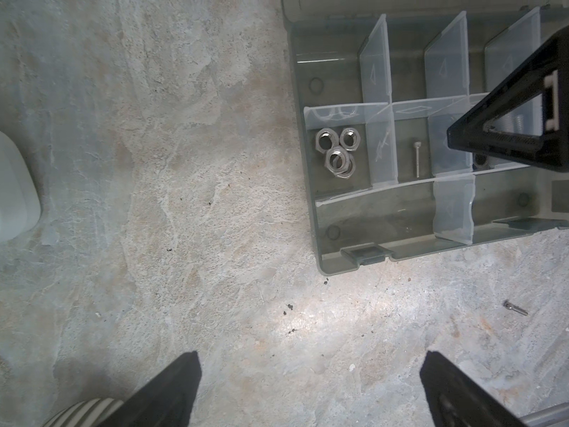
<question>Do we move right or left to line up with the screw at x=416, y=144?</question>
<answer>Right</answer>
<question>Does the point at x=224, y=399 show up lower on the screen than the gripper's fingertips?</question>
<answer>Yes</answer>
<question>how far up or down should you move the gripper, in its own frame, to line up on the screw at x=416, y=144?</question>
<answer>Up 4.3 cm</answer>
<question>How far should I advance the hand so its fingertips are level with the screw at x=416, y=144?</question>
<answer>21.6 cm</answer>
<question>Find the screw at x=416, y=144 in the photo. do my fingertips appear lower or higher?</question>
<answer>Lower</answer>
